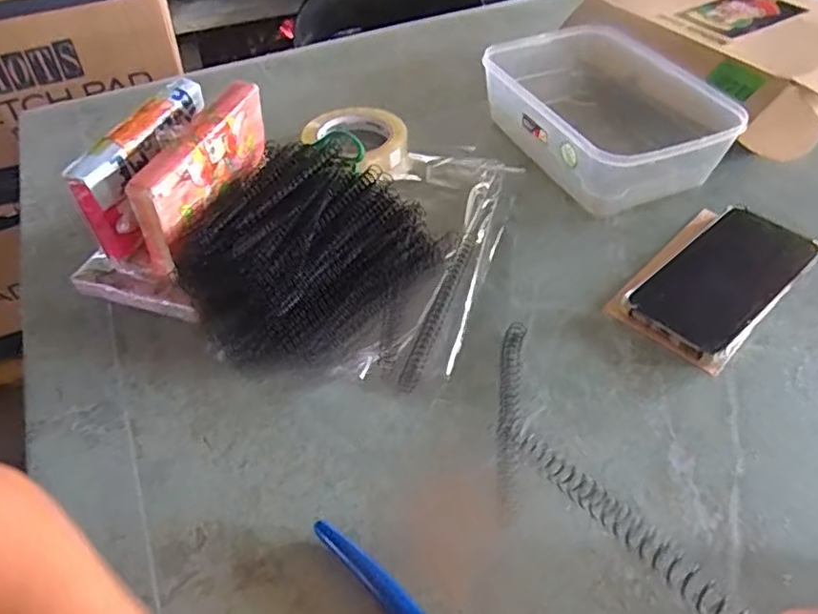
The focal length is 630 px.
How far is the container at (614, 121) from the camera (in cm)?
62.0
